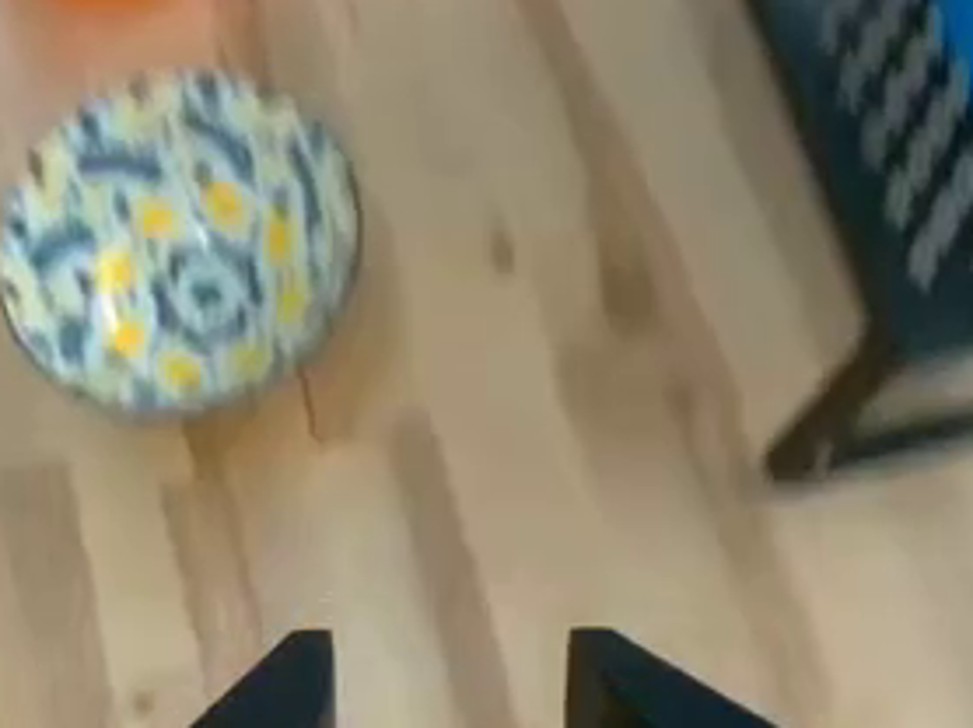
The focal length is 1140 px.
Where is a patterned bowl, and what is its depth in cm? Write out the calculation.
Location: (176, 257)
Endpoints: (99, 403), (257, 87)
Apparent span = √((257 - 99)² + (403 - 87)²) = 353 px
True span ≈ 11.9 cm
Depth = focal length · true span / apparent span = 1140 · 11.9 / 353 = 38.4 cm
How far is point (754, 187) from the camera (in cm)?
41.1
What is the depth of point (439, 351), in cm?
40.8
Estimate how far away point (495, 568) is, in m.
0.39
